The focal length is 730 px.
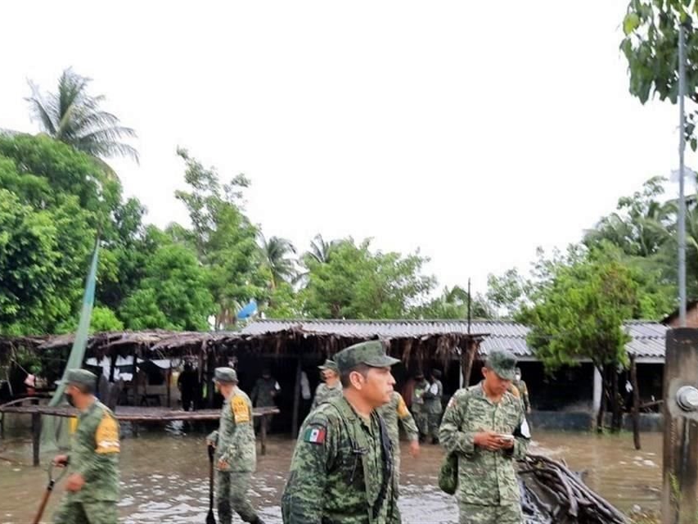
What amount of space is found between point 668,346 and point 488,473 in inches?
115

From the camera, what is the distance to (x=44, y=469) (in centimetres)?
1224

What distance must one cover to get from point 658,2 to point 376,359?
406cm

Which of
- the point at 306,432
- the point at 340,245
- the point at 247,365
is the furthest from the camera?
the point at 340,245

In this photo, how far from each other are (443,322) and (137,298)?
10309 millimetres

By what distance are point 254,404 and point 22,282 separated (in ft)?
20.3

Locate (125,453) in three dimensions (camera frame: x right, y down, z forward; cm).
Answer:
(-453, 388, 1483)

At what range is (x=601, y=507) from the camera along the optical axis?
680 centimetres

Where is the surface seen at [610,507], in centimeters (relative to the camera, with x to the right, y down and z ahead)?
(247, 232, 687)

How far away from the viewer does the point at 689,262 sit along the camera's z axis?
25.9 m

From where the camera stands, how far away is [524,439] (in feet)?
16.1

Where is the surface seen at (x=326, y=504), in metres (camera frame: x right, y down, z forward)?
(-0.09, 0.99, 2.97)

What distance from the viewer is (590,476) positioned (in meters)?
12.1

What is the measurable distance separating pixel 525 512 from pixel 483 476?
2971 millimetres

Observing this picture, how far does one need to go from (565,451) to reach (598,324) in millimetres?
3406

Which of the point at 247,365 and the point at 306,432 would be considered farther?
the point at 247,365

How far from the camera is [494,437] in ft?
15.2

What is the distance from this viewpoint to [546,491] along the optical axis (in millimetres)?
7687

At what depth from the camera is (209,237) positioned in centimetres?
3046

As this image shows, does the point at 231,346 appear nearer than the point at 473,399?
No

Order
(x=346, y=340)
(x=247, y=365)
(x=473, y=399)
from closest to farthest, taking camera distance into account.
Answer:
1. (x=473, y=399)
2. (x=346, y=340)
3. (x=247, y=365)

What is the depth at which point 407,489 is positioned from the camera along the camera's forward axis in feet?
36.5

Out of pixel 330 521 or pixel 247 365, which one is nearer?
pixel 330 521
